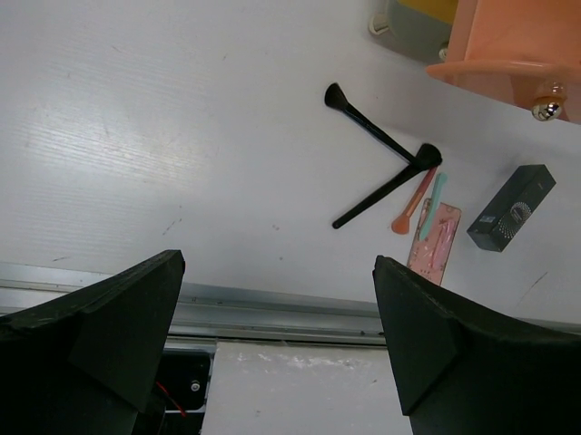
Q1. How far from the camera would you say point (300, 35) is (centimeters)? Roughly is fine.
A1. Maybe 44 centimeters.

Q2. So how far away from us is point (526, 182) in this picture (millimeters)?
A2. The depth is 534 millimeters.

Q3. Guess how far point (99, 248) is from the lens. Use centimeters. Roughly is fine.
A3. About 40 centimeters from the camera.

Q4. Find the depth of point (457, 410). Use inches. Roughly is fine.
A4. 3 inches or so.

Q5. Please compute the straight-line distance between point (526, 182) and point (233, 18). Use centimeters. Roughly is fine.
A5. It comes to 47 centimeters.

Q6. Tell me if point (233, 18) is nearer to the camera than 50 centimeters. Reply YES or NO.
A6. YES

